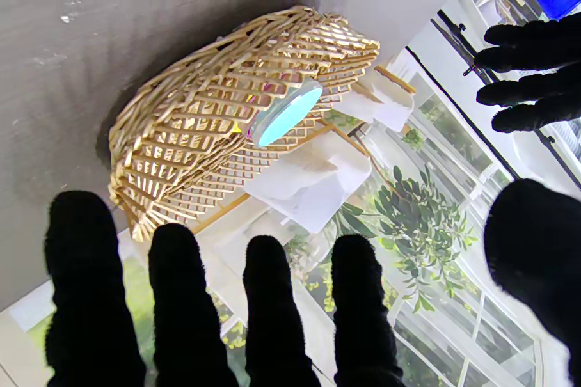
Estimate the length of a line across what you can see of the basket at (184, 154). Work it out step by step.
Physical size: about 25.2 cm
Edges: (110, 196), (347, 22)
Apparent size = sqrt((347 - 110)^2 + (196 - 22)^2) = 294 px
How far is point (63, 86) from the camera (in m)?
0.20
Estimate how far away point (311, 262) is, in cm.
66.4
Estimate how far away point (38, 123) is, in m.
0.21
